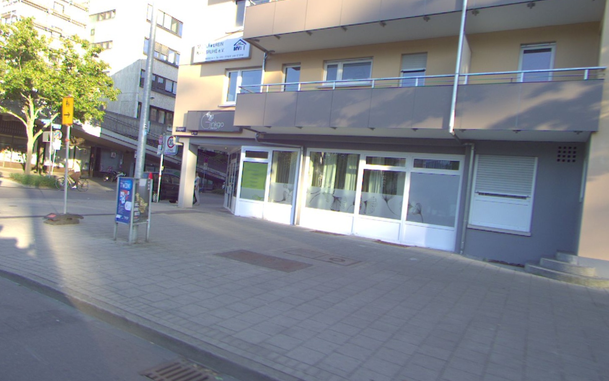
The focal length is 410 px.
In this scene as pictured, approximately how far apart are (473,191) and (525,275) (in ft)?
9.73

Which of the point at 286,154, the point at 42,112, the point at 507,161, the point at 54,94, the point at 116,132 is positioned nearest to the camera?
the point at 507,161

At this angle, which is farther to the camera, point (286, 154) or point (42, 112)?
point (42, 112)

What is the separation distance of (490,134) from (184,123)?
1141 cm

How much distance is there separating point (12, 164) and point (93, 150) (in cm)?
731

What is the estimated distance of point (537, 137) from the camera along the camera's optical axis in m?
10.3

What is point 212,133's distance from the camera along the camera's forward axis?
16.0 m

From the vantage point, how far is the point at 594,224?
8962mm

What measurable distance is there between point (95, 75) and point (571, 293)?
3088 centimetres

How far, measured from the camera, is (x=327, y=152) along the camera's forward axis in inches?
543

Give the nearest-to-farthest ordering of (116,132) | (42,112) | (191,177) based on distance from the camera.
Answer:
(191,177), (42,112), (116,132)

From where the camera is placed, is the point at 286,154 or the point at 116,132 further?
the point at 116,132

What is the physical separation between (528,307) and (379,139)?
7066 mm

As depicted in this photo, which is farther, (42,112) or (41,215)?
(42,112)

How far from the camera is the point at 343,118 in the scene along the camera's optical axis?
1158 centimetres

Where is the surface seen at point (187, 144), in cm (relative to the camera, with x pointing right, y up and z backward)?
(-485, 185, -1688)

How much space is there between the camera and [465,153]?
11.7 metres

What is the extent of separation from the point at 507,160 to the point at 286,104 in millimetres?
6198

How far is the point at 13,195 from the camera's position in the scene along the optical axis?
1668 centimetres

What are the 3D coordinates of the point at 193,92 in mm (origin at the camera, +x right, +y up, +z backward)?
(-4506, 3799, -16546)

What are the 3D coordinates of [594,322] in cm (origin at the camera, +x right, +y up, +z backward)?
(399, -176, -603)

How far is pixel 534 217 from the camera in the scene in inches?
421

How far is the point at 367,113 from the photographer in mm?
11247
